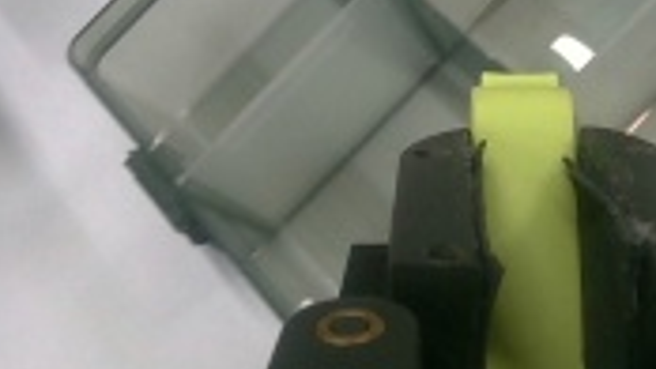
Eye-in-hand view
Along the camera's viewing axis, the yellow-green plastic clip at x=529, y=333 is 94 mm out.
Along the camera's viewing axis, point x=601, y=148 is 97 mm out.
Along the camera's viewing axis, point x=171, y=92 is 227 mm out.
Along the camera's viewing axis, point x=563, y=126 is 98 mm out.
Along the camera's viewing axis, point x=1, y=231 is 254 mm out.
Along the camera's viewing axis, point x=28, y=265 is 246 mm out.
